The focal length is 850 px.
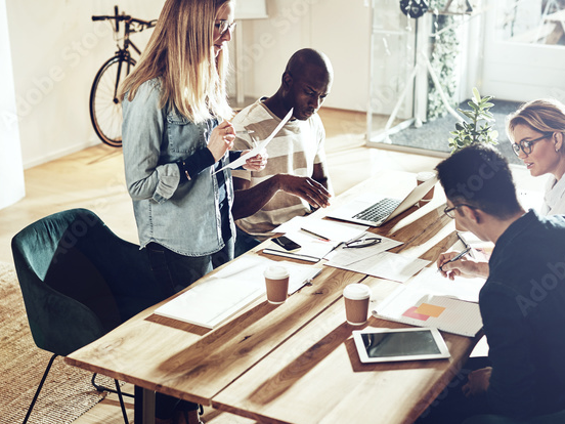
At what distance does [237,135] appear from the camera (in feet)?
10.5

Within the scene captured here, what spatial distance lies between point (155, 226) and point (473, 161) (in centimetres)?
114

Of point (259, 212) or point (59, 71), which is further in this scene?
point (59, 71)

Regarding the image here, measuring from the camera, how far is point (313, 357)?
2.17m

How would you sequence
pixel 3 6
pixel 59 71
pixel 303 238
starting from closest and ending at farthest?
pixel 303 238, pixel 3 6, pixel 59 71

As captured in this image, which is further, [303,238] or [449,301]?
[303,238]

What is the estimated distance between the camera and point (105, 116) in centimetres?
703

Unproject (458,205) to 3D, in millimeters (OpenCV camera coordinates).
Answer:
(456, -17, 2183)

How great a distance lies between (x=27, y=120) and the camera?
6449 millimetres

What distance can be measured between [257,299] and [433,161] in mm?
4308

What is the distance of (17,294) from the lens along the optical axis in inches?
172

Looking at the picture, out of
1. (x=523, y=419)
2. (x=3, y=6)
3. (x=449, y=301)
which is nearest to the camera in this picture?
(x=523, y=419)

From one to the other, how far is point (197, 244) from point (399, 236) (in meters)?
0.74

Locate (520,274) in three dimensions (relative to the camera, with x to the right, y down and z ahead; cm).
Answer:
(57, 15, 199)

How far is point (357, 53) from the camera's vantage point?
7916mm

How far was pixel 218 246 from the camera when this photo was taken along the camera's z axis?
287 cm

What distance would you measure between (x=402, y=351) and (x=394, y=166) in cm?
432

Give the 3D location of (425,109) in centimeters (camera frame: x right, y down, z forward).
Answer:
(123, -89, 731)

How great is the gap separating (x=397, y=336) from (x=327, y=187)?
1.27 m

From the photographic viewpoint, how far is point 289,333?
230 cm

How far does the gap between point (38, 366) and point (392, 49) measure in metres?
4.18

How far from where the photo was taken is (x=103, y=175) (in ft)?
20.7

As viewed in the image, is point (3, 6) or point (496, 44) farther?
point (496, 44)
